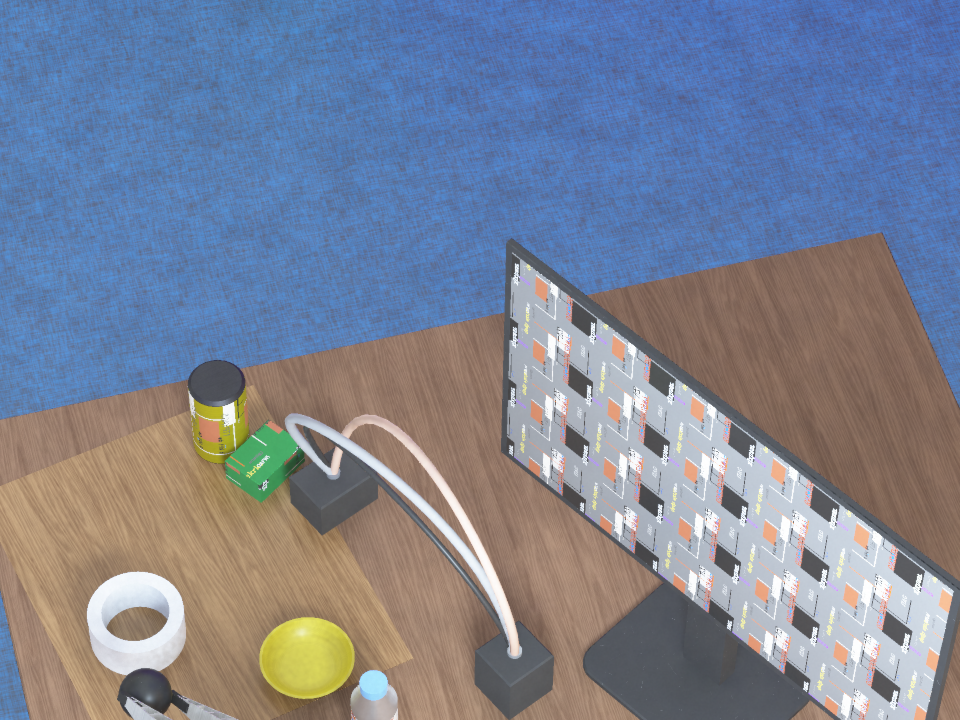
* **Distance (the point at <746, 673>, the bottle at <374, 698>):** 0.43 m
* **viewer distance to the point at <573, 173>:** 5.33 m
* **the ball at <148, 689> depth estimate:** 3.61 m
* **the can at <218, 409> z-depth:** 3.91 m
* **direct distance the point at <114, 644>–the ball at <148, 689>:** 0.19 m
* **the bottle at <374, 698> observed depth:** 3.68 m
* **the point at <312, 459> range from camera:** 3.89 m
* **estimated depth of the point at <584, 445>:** 3.68 m
